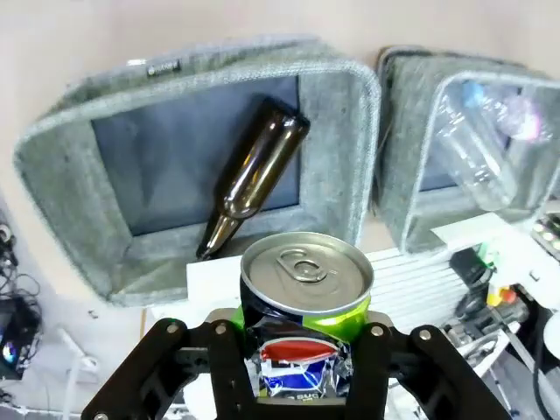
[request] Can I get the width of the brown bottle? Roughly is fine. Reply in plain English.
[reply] Width-wise, the brown bottle comes in at 5 centimeters.
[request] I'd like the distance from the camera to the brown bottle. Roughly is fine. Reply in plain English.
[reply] The z-distance from the camera to the brown bottle is 29 centimeters.
